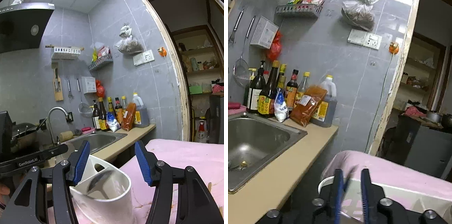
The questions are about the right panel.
what depth is the sink at (x=236, y=142) at 53.3 cm
depth from camera for the point at (x=236, y=145) 53.0 cm
the point at (x=317, y=54) or the point at (x=445, y=103) nearer to camera The point at (x=317, y=54)
What's the spatial distance between the point at (x=322, y=23) and the sink at (x=236, y=142)? 76.3 cm
How far is the point at (x=239, y=52) from me, looking through this camera? 55.9 cm
